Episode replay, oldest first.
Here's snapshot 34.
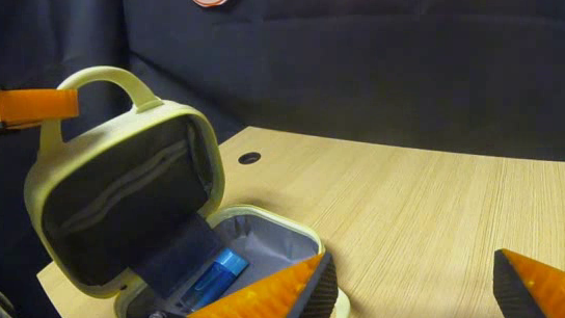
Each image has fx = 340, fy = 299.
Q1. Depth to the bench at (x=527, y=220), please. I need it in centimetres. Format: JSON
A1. {"result_cm": 35.2}

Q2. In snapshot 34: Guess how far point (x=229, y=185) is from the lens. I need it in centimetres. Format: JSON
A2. {"result_cm": 66.1}

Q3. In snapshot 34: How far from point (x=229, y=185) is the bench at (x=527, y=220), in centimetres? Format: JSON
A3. {"result_cm": 53.0}

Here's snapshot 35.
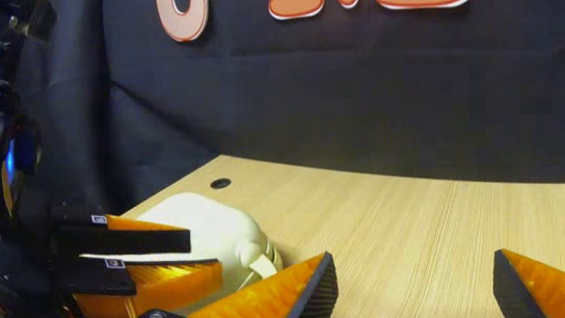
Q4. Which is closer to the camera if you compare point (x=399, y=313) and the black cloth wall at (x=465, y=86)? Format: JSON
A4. {"result": "point (x=399, y=313)"}

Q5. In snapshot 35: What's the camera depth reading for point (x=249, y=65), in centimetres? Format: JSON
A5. {"result_cm": 65.5}

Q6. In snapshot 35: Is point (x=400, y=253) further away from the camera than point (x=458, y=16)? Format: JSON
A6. {"result": true}

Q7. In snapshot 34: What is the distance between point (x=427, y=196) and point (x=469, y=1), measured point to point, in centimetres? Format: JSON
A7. {"result_cm": 33.2}

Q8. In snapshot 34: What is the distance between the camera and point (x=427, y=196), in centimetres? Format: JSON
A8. {"result_cm": 46.7}

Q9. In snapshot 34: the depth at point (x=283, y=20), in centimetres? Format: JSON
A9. {"result_cm": 55.4}

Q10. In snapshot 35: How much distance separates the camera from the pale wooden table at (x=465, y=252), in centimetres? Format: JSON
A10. {"result_cm": 39.6}

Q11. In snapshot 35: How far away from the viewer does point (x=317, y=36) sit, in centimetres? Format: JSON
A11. {"result_cm": 52.0}

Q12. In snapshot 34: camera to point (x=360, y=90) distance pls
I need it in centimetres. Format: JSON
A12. {"result_cm": 55.7}

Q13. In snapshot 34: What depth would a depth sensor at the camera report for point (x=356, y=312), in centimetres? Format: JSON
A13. {"result_cm": 34.6}

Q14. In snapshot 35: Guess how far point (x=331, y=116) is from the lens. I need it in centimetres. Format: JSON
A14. {"result_cm": 61.3}

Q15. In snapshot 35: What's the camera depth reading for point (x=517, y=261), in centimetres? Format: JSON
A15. {"result_cm": 11.1}

